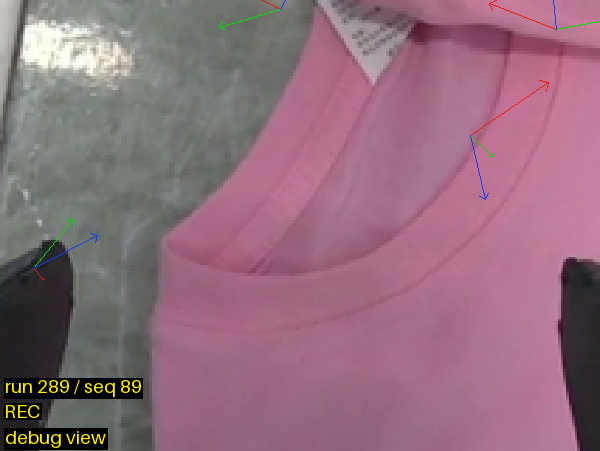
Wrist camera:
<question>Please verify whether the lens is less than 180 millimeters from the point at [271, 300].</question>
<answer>no</answer>
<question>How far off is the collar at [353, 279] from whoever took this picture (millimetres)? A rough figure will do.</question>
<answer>285 millimeters</answer>
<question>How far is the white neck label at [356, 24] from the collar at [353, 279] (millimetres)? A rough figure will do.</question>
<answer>78 millimeters</answer>
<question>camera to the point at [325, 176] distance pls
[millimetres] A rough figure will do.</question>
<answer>281 millimeters</answer>
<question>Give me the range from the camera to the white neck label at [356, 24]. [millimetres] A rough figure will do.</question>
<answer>276 millimeters</answer>
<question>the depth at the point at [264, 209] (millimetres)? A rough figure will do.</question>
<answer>278 millimeters</answer>
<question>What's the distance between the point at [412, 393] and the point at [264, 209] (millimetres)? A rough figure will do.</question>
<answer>76 millimeters</answer>
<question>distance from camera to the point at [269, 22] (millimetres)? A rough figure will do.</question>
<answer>275 millimeters</answer>
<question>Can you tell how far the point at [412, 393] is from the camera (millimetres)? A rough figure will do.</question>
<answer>293 millimeters</answer>
